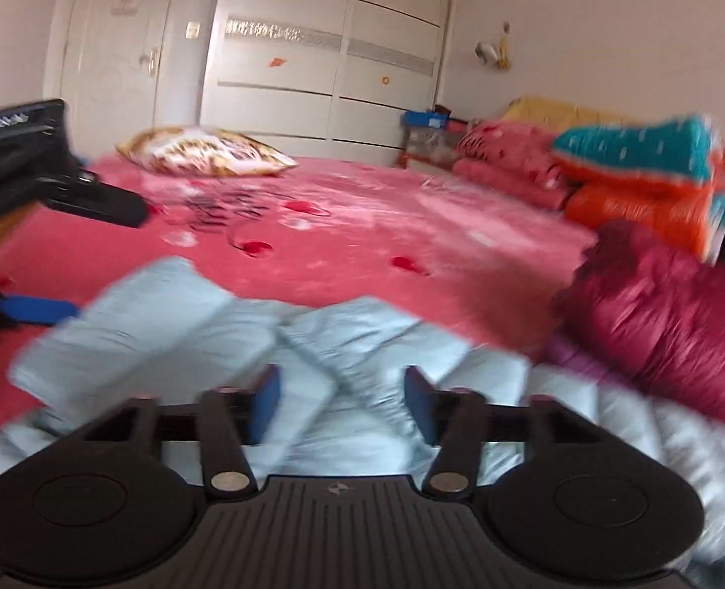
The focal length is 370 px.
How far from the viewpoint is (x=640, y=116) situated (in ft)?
3.85

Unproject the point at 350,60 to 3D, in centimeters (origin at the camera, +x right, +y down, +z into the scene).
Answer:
(-5.8, -145.6, 203.9)

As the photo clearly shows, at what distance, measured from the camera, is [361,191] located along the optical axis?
880 mm

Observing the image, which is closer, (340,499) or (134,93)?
(340,499)

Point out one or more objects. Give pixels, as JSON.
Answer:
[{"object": "pale-blue jacket", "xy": [373, 346]}]

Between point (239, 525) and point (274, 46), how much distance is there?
2346 mm

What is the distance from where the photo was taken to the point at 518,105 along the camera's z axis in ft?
5.61

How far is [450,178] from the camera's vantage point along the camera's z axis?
1594 millimetres

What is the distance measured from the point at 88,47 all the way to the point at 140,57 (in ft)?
1.38

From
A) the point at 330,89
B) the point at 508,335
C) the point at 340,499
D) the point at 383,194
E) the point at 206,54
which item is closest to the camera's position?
the point at 340,499

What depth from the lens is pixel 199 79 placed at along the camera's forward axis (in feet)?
5.71

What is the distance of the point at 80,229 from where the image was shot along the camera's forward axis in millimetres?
389

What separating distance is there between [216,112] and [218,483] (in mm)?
2260

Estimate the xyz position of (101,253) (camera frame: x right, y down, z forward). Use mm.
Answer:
(-290, -45, 348)

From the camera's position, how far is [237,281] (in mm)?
358

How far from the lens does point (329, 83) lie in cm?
206.2

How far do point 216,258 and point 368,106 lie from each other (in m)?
2.20

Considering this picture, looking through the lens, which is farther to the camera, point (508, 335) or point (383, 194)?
point (383, 194)
